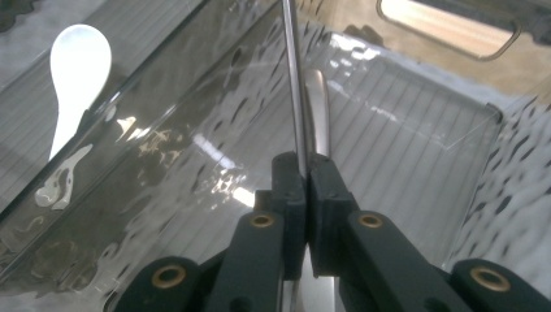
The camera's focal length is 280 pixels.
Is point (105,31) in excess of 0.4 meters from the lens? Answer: no
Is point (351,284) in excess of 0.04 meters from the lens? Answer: yes
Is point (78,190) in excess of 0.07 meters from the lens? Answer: yes
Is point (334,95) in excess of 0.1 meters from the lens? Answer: yes
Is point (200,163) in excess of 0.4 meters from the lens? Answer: no
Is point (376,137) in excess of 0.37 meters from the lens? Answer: no
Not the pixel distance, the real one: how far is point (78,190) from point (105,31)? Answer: 0.175 meters
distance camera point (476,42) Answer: 0.186 meters
